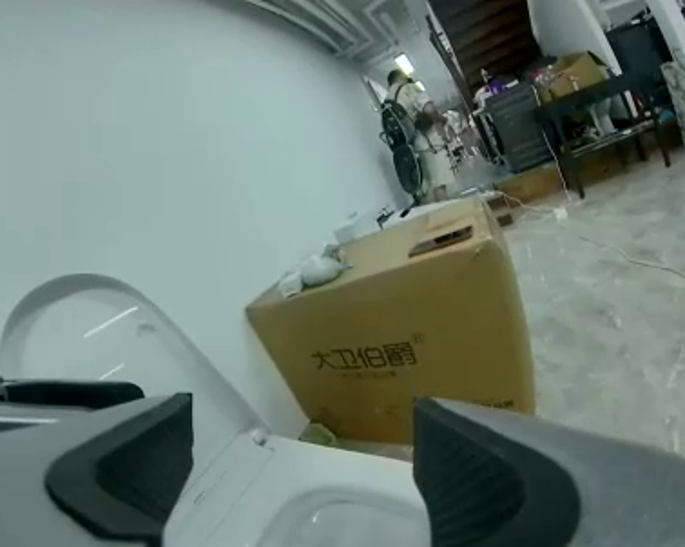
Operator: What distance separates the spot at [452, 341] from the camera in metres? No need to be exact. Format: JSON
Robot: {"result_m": 0.65}
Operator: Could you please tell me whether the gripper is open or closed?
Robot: The gripper is open, with a wide gap between its two jaws.
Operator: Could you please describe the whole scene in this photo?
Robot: The view is tilted and shows an indoor space with a white wall and a pale, marbled floor, with a white toilet in the foreground and its lid raised. Beside it is a large brown cardboard box with a phone-like object and a few white items on top. In the background, a person stands near the wall, and there is a dark table with assorted items around it.
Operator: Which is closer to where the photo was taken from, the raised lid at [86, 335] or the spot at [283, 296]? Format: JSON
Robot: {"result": "raised lid at [86, 335]"}
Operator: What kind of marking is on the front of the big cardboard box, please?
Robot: Dark printed Chinese characters
